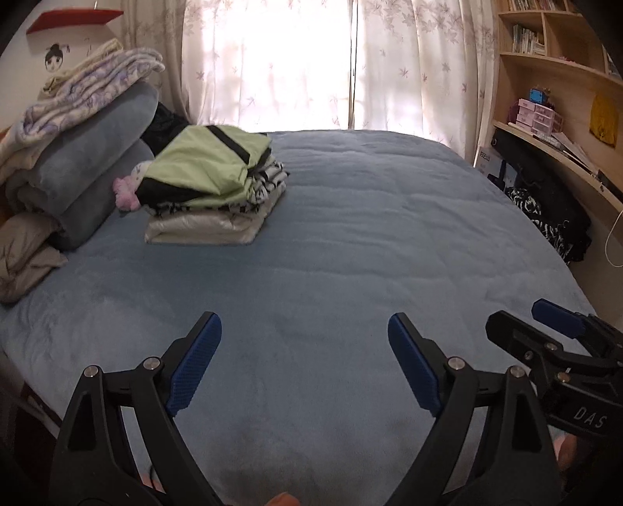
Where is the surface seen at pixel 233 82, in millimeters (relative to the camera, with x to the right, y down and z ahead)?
(-490, -1135, 1333)

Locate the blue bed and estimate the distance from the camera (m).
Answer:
(370, 234), 0.581 m

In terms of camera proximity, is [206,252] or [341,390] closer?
[341,390]

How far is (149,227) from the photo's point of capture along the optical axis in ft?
1.804

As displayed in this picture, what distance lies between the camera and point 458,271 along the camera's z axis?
1.529 ft

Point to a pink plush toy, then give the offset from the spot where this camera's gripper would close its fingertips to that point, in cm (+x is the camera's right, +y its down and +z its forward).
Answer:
(127, 191), offset (-63.7, -23.5, 54.8)

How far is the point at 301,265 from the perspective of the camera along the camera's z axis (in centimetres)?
49.7

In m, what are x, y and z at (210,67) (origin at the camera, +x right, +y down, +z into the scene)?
(-0.669, -1.266, 1.258)

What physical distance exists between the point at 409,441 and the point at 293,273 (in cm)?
36.9

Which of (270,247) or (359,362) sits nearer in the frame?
(359,362)

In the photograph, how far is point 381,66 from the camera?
3.888ft

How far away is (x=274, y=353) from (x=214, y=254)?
0.273m

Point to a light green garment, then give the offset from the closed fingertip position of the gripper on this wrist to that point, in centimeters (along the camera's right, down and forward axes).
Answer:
(203, 160), offset (-25.6, -25.3, 41.2)

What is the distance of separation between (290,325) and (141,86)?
1125 mm

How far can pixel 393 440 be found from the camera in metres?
0.228

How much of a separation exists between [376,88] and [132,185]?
1.480m

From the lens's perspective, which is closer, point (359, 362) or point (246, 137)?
point (359, 362)

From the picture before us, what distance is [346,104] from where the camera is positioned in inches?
54.50

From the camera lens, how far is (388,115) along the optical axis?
4.495ft

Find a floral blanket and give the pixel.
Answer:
[82, 97]

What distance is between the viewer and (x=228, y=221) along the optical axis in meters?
0.552
